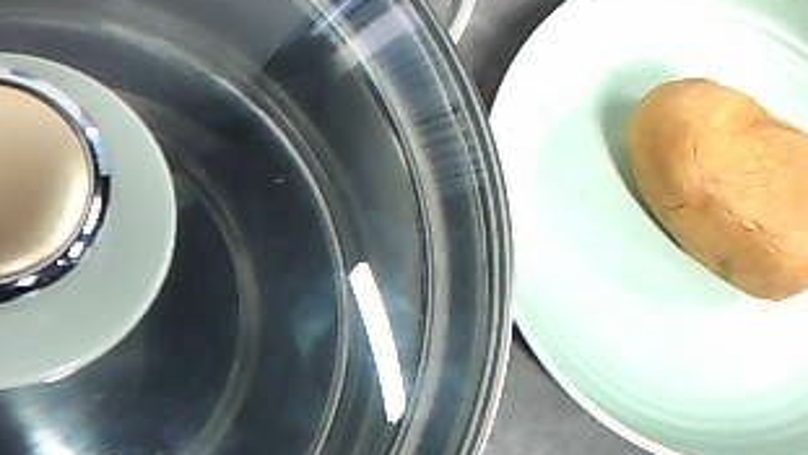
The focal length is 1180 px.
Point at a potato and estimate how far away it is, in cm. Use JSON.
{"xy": [739, 185], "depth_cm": 43.1}
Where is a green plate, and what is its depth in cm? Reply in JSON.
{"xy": [720, 380], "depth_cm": 46.6}
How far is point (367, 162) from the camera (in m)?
0.347
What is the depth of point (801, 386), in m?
0.473
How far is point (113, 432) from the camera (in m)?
0.375
